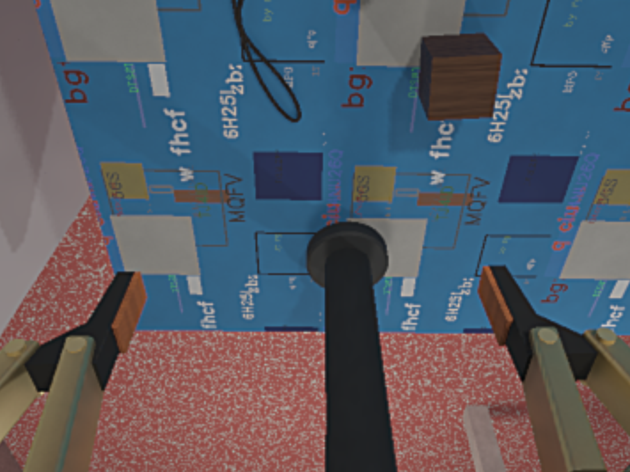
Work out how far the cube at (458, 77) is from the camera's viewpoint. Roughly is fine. Looks like 39 centimetres.
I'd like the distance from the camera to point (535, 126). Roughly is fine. Roughly 47 centimetres.
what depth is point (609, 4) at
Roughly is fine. Estimated at 40 centimetres.
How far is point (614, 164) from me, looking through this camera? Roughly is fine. 50 centimetres from the camera.
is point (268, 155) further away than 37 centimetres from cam yes
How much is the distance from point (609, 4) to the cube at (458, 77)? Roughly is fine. Best guess: 14 centimetres.
